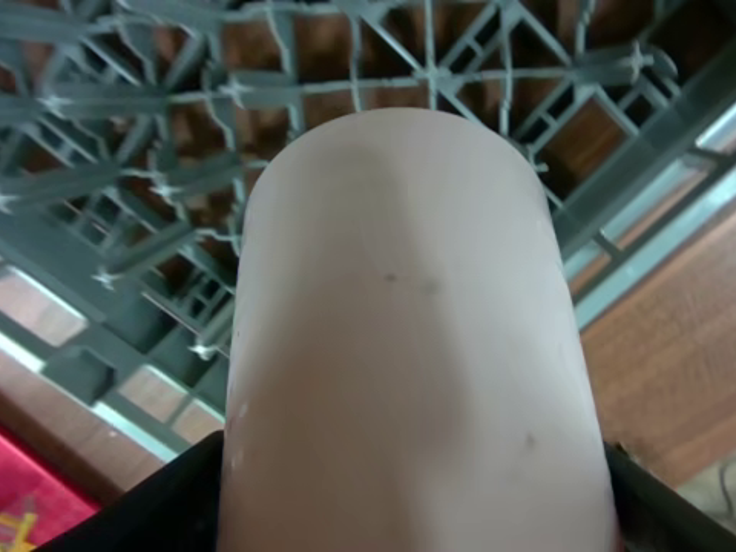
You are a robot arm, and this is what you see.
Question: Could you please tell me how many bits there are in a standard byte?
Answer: Eight bits

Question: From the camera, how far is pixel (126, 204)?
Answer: About 295 millimetres

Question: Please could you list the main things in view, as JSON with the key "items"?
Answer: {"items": ["smooth pale object", "grey lattice crate", "wood-look surface", "shiny red item with yellow markings", "dark gripper parts"]}

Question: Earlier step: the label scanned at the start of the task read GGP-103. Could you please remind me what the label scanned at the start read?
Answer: The label read GGP-103.

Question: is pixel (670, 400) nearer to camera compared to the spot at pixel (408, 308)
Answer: No

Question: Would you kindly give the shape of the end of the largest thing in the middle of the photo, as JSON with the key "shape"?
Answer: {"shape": "rounded"}

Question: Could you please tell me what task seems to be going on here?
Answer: Moving a held object over a crate

